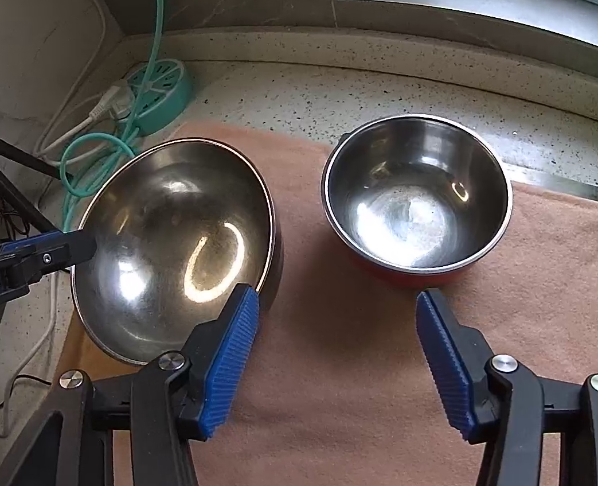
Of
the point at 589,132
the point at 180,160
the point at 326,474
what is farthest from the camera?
the point at 589,132

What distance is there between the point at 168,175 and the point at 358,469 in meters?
0.218

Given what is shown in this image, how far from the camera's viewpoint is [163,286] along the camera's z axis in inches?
8.10

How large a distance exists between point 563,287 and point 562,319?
0.074ft

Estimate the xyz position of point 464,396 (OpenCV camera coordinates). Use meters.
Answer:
(0.037, 0.036, 0.069)

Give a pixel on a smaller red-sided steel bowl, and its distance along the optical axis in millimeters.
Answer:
[418, 199], 220 millimeters

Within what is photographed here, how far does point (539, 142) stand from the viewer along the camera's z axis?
0.874ft

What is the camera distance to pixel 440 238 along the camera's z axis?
0.689ft

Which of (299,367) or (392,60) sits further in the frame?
(392,60)

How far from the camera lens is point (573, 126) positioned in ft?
0.865

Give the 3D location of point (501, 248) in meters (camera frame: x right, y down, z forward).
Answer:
(0.134, 0.006, 0.209)

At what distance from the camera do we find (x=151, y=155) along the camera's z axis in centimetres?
21.5

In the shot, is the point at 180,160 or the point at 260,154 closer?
the point at 180,160

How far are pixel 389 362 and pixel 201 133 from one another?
0.246 m

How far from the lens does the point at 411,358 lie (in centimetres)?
19.5

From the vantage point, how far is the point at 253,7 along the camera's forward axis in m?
0.327

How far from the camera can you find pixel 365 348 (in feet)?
0.671

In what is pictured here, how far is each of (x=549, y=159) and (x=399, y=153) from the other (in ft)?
0.554
